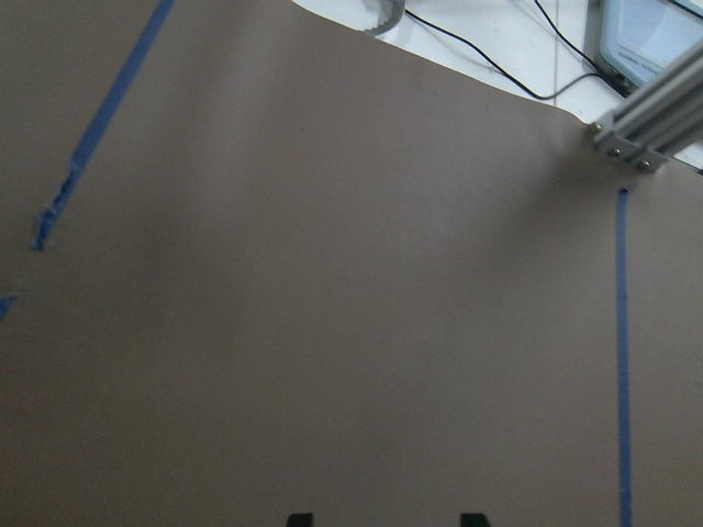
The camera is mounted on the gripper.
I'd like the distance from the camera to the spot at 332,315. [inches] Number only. 12.5
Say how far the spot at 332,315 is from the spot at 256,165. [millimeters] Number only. 113
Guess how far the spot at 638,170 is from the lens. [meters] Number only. 0.460
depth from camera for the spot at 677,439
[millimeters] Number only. 364
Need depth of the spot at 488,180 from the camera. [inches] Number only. 15.7
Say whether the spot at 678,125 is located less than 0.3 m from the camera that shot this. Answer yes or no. No
